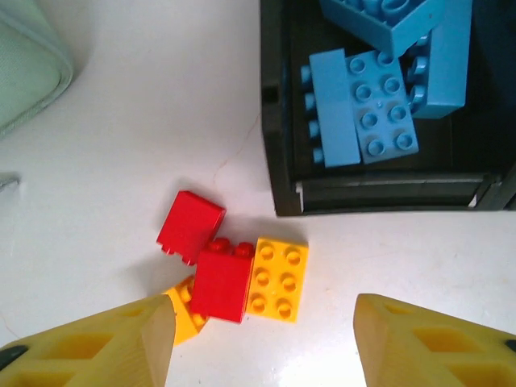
Question: If a sideways scanning beam hits the red lego located at (194, 219) after the long blue lego located at (438, 72), is it travelling toward the right or left?
Answer: left

Question: To move the view from the red lego located at (194, 219) over to the yellow lego located at (280, 261), should the camera pan left or right?
Answer: right

Question: If a horizontal line swept down the image from its top edge, which would it touch first, the red lego located at (194, 219) or the long blue lego located at (438, 72)?
Answer: the long blue lego

Question: For the long blue lego located at (438, 72) to be kept by the crop, which half of the frame should be trimmed off, left or right?
Answer: left

